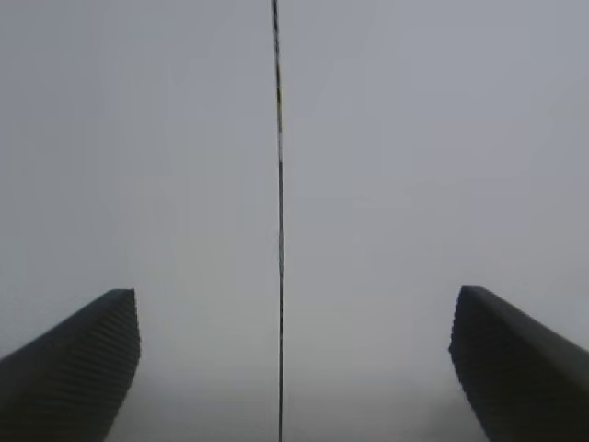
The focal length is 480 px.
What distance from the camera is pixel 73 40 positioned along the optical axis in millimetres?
488

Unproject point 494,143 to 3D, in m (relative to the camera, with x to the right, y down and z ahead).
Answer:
(0.197, -0.067, 0.485)

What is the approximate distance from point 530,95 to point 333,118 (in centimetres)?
19.5

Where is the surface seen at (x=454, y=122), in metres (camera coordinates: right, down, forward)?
(0.156, -0.087, 0.484)

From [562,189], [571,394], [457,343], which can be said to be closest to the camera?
[571,394]

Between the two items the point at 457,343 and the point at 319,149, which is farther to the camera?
the point at 319,149

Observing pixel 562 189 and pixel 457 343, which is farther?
pixel 562 189

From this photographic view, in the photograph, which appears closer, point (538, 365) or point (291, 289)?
point (538, 365)

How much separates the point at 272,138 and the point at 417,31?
0.178m

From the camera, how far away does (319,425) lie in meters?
0.553

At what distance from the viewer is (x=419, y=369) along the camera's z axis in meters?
0.531

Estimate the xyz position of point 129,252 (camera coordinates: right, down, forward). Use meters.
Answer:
(-0.185, 0.047, 0.514)

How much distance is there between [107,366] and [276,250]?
40.3 centimetres

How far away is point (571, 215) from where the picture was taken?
492mm

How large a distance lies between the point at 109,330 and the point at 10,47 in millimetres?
498

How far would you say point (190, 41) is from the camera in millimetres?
485

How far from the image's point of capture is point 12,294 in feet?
1.745

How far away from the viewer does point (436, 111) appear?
0.483 meters

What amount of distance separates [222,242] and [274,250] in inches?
2.23

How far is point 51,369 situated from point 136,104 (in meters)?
0.450

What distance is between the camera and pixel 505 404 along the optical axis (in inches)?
3.93

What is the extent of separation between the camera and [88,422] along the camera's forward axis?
0.099 metres

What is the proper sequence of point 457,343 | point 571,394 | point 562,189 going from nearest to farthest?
1. point 571,394
2. point 457,343
3. point 562,189
